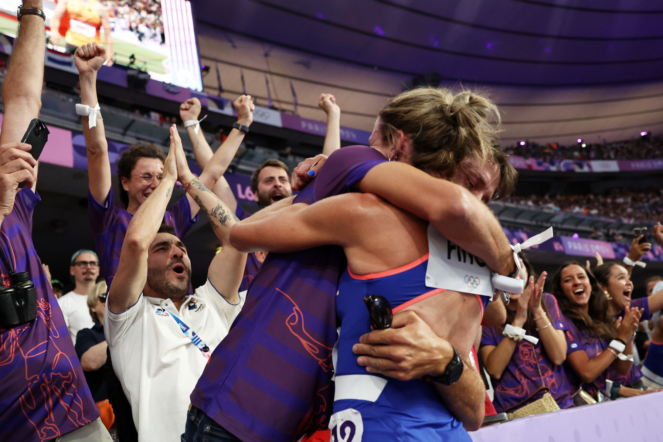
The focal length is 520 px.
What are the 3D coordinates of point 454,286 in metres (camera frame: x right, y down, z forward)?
(0.28, 0.15, 1.18)

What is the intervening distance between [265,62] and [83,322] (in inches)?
612

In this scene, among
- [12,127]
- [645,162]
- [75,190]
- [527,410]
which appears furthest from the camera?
[645,162]

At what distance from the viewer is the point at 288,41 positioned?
718 inches

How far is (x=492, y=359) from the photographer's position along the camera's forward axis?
302 centimetres

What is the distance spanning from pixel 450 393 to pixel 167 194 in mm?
1288

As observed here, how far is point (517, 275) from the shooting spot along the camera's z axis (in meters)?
1.31

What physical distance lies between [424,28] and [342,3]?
3.11 metres

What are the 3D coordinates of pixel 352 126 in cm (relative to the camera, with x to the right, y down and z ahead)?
(80, -364, 2072)

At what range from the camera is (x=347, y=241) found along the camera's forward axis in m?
1.20

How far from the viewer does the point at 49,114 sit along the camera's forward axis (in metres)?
9.12

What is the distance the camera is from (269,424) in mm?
1180

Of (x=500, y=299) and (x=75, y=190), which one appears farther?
(x=75, y=190)

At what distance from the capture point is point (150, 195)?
2027mm

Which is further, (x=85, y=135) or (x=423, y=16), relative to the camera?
(x=423, y=16)

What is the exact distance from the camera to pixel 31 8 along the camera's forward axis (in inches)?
66.7

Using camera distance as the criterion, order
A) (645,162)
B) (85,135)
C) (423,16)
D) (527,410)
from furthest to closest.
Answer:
(645,162) > (423,16) > (527,410) > (85,135)

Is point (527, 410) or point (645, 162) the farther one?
point (645, 162)

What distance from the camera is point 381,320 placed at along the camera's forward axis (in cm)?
106

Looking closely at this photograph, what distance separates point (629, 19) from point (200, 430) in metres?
22.0

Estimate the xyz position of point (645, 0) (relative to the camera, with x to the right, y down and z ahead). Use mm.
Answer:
(10379, -7250, 18304)

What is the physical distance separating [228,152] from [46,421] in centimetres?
158

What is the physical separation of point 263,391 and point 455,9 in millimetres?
18368
